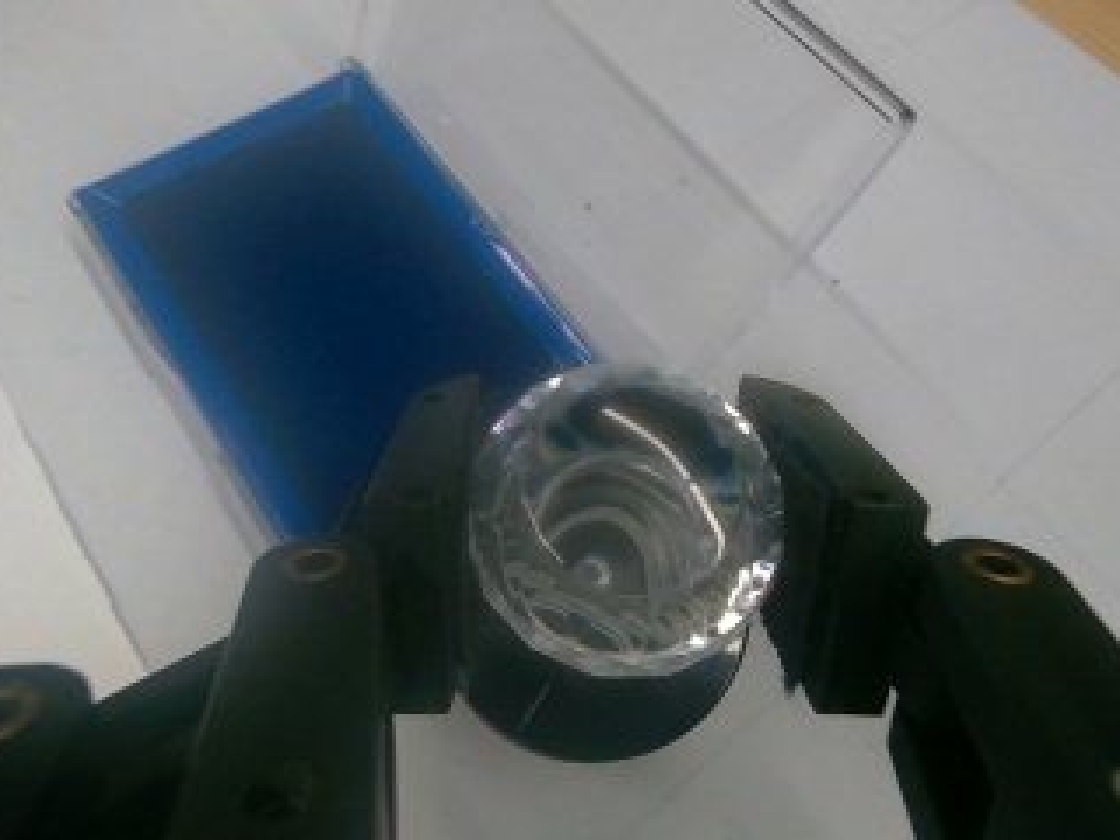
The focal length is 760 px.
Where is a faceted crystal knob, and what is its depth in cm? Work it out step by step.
Position in the image: (624, 519)
Edges: (626, 369), (626, 673)
Span in pixels = 673 - 369 = 304 px
Real span ≈ 3.4 cm
Depth = focal length * real span / span in pixels = 760 * 3.4 / 304 = 8.5 cm
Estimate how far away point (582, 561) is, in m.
0.085
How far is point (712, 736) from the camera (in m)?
0.165
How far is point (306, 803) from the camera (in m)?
0.048
